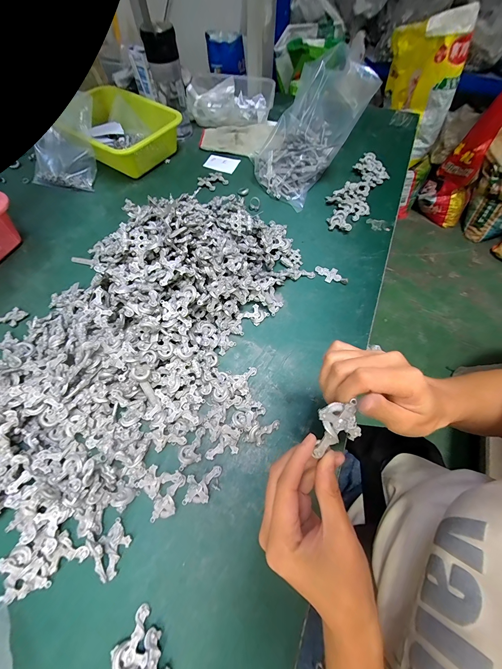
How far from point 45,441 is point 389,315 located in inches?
53.71

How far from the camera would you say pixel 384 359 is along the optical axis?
0.650 ft

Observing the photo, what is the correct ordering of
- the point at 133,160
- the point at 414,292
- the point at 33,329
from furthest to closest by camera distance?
the point at 414,292 → the point at 133,160 → the point at 33,329

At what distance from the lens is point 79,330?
33.7 centimetres

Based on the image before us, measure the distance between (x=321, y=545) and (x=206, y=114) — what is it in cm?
91.3

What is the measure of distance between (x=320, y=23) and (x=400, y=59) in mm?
603

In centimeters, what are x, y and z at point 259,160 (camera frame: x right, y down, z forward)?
(1.9, -39.1, 57.2)

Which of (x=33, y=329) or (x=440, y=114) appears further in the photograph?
(x=440, y=114)

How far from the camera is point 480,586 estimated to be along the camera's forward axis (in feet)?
0.572

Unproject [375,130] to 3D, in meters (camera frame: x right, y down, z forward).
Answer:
(0.318, -0.521, 0.650)

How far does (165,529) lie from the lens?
10.97 inches

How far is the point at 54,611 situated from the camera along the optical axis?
0.249 metres

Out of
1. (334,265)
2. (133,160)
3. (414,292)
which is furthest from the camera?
(414,292)

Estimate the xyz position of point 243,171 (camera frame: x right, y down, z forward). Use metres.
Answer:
(-0.017, -0.366, 0.571)

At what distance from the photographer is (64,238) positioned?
0.491 metres

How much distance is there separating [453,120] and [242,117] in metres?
1.626

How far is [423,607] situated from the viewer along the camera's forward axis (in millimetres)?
196

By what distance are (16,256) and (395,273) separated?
61.66 inches

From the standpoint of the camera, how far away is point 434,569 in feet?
0.659

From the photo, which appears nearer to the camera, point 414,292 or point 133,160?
point 133,160

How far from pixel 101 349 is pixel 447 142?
2138 millimetres

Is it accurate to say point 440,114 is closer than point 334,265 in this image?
No

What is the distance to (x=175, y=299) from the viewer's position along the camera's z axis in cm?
36.4
